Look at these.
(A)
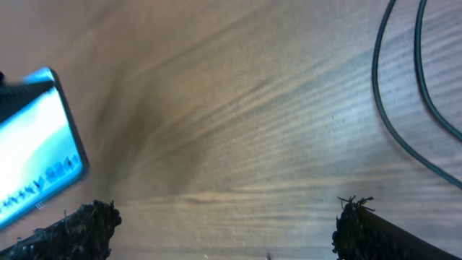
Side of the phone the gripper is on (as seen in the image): right
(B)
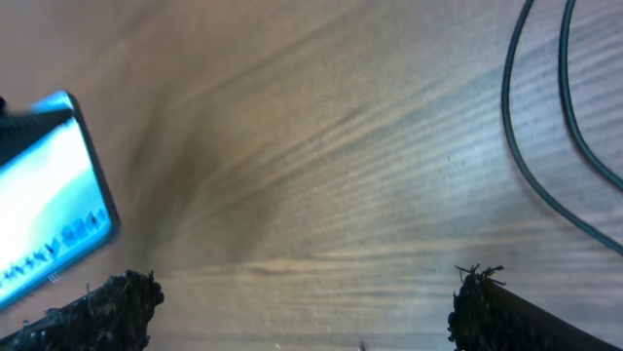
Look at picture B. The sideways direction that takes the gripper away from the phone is right.
